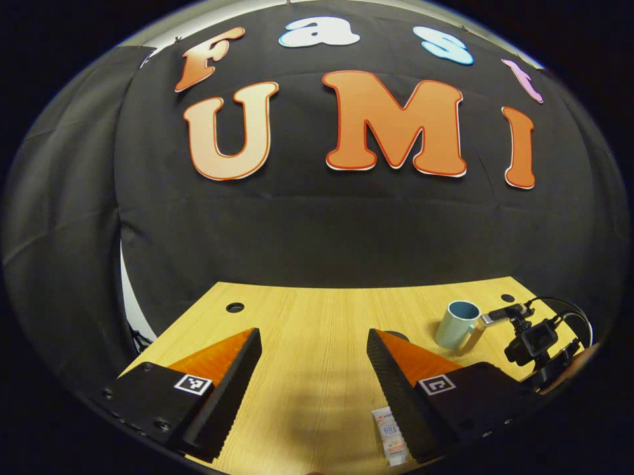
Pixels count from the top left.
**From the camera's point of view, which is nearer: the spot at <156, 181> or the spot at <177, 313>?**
spot at <156, 181>

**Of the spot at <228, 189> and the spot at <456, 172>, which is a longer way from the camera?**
spot at <228, 189>

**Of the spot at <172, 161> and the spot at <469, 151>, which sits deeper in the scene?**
spot at <172, 161>

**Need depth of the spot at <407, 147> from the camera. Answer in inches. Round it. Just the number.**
19

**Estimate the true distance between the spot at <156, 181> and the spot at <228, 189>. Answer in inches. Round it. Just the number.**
14

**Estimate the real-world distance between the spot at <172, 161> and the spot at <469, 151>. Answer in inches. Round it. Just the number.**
38

